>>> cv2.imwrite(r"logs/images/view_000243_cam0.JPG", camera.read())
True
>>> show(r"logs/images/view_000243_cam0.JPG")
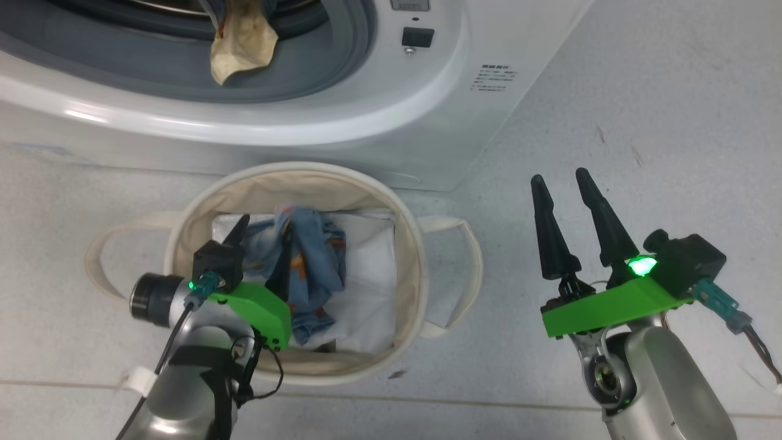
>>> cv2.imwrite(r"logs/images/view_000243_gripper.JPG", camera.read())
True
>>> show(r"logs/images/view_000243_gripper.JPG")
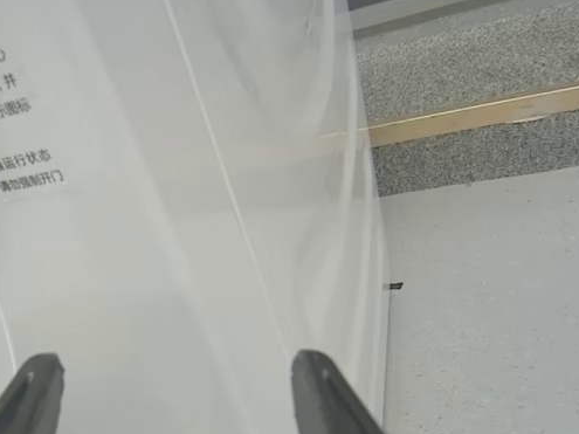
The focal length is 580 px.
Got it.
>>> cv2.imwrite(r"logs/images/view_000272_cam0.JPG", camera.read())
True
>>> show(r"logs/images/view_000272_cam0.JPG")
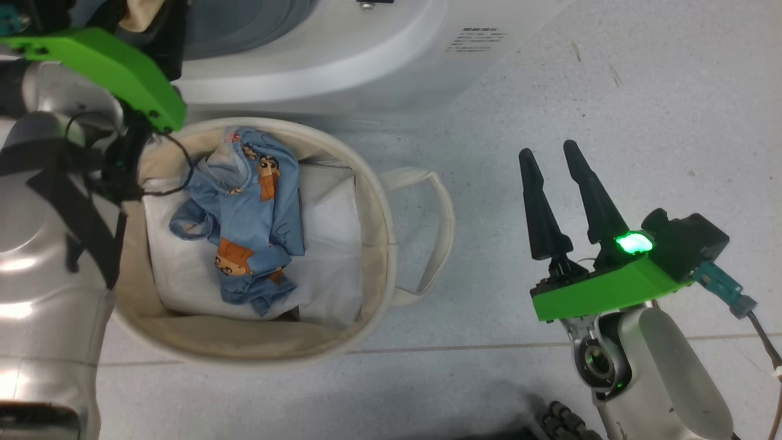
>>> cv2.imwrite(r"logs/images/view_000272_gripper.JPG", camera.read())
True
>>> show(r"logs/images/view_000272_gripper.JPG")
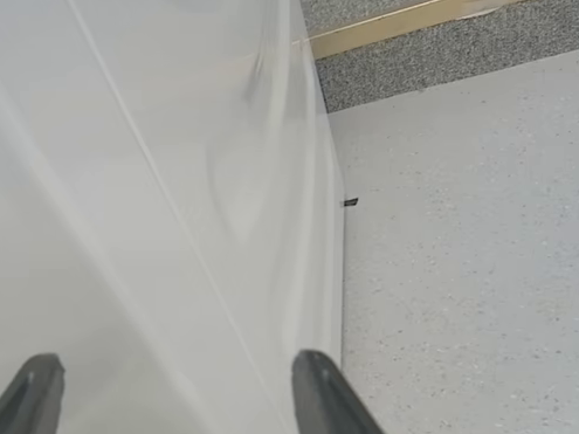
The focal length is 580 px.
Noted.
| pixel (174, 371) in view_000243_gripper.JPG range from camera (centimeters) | 20 |
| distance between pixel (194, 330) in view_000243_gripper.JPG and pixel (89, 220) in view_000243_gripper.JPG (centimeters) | 5 |
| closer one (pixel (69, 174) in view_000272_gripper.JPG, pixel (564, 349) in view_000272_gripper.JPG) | pixel (69, 174) in view_000272_gripper.JPG |
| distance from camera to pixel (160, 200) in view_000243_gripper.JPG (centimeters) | 16 |
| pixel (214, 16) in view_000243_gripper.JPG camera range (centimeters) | 21 |
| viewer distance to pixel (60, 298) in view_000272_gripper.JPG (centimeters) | 17 |
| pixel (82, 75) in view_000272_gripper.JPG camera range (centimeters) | 16 |
